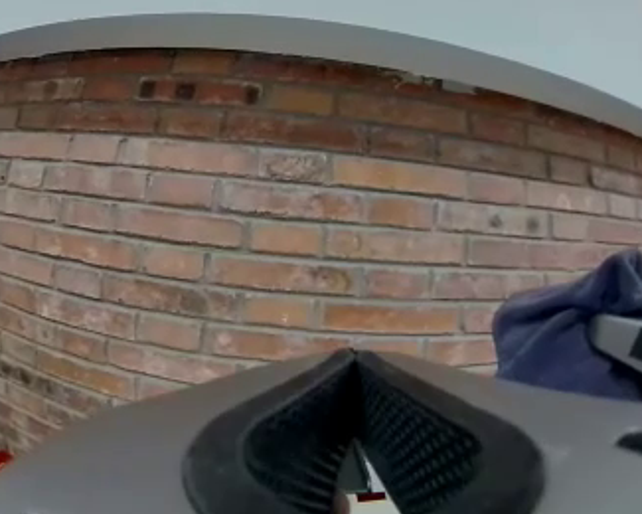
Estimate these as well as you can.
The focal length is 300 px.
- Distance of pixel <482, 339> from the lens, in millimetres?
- approximately 495 millimetres
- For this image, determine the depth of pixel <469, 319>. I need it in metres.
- approximately 0.491 metres
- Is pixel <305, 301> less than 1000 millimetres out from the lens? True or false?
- true
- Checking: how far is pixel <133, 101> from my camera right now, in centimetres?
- approximately 45.2 centimetres
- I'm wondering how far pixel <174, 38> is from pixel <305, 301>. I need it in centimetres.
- approximately 46.8 centimetres
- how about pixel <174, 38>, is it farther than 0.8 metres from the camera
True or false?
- false
